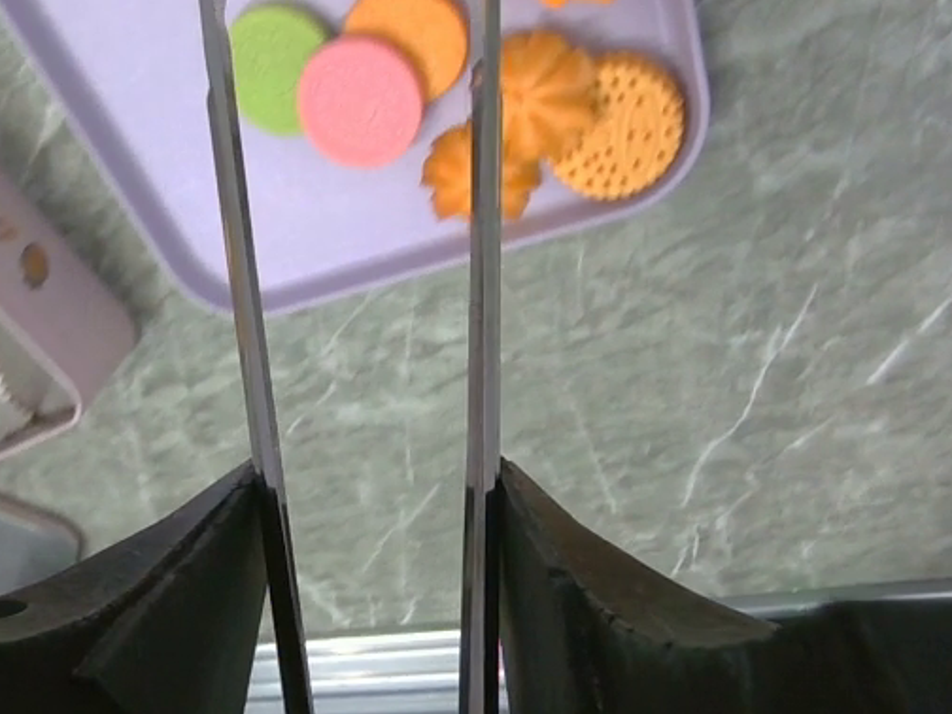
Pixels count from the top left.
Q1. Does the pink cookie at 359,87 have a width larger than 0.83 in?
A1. yes

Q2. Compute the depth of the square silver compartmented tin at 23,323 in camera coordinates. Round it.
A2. 12 in

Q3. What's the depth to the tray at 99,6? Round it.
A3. 10 in

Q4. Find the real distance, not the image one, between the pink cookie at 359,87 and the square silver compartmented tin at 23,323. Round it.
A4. 7 in

